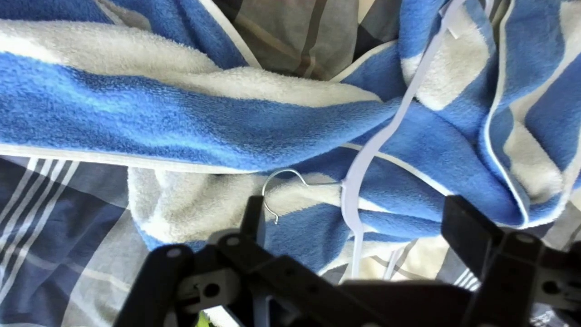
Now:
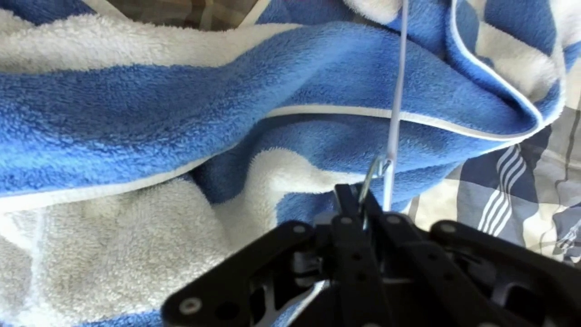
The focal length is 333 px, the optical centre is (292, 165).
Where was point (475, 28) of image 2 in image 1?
[507, 130]
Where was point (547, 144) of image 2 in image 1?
[545, 234]
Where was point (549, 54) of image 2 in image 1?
[561, 170]
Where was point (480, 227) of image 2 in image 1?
[460, 280]
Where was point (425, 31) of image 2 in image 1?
[462, 123]
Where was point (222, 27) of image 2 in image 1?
[318, 80]
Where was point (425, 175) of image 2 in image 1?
[425, 226]
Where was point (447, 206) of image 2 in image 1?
[437, 252]
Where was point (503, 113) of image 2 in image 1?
[504, 205]
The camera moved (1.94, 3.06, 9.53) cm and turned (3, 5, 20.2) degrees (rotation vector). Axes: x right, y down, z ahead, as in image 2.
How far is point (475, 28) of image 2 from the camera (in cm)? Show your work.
Match in image 1: (507, 130)
Lens distortion: small
With the camera's turn undone = (507, 130) rotated by (-3, -5, -20.2) degrees = (446, 85)
Parallax in y = 85 - 28 = 57 px
Pixels from centre = 85 - 165 = -80 px
Depth = (focal length * move down - pixels from centre * move ahead) / parallax = (333 * 3.06 - (-80) * 9.53) / 57 = (1018.98 - (-762.4)) / 57 = 1781.38 / 57 = 31.3 cm
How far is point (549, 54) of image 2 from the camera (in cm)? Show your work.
Match in image 1: (561, 170)
Lens distortion: small
With the camera's turn undone = (561, 170) rotated by (-3, -5, -20.2) degrees = (505, 104)
Parallax in y = 104 - 54 = 50 px
Pixels from centre = 104 - 165 = -61 px
Depth = (focal length * move down - pixels from centre * move ahead) / parallax = (333 * 3.06 - (-61) * 9.53) / 50 = (1018.98 - (-581.33)) / 50 = 1600.31 / 50 = 32.0 cm
